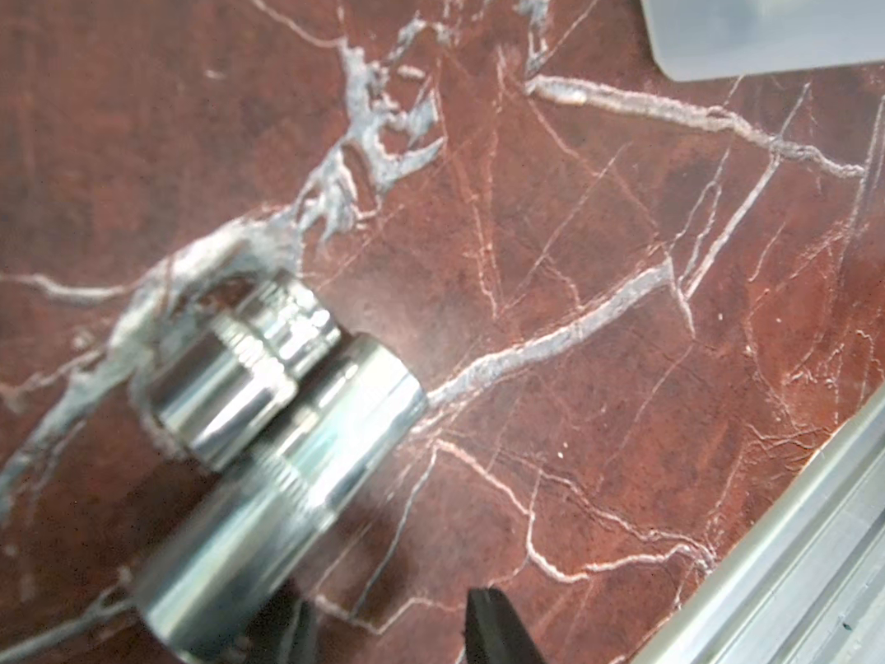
How far would my fingertips travel in a straight line to get to the shiny metal socket at <211, 577>? about 0.034 meters
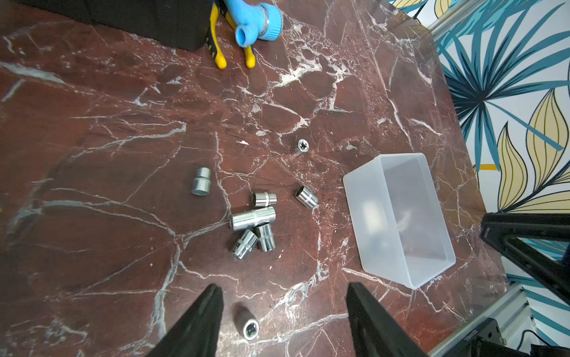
How far would my fingertips travel in a straight line to get to the storage box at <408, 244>? about 0.299 meters
